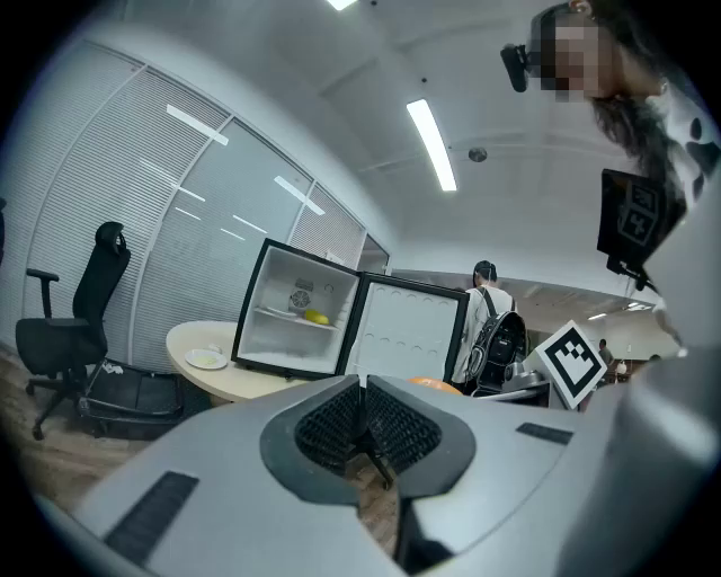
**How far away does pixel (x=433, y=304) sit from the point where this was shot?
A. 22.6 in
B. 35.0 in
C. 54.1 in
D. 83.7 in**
A.

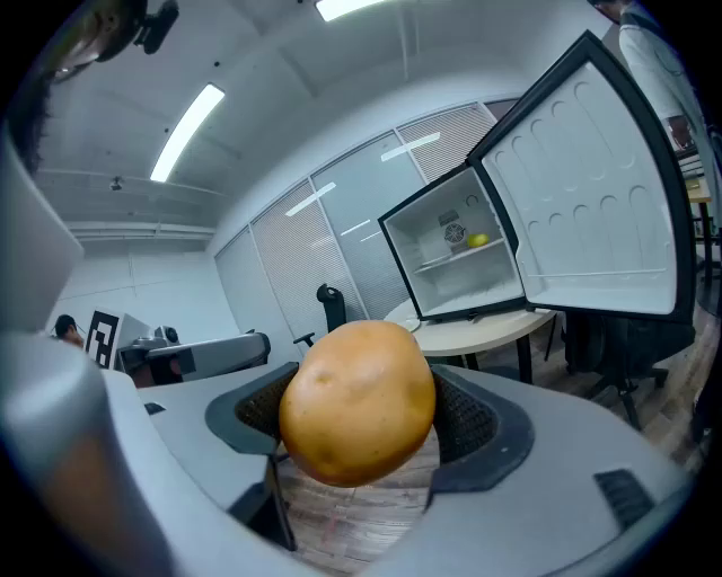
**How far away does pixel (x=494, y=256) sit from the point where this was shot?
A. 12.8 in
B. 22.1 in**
B.

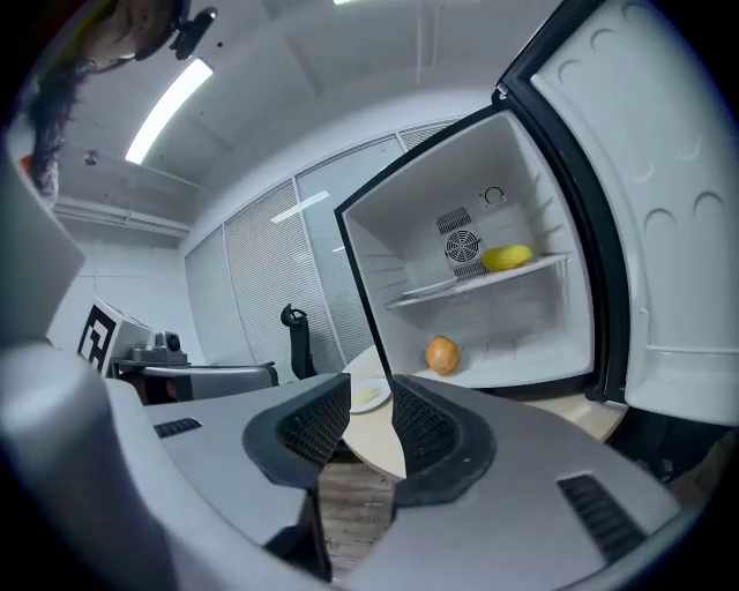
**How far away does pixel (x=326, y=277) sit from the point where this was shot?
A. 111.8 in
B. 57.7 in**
B.

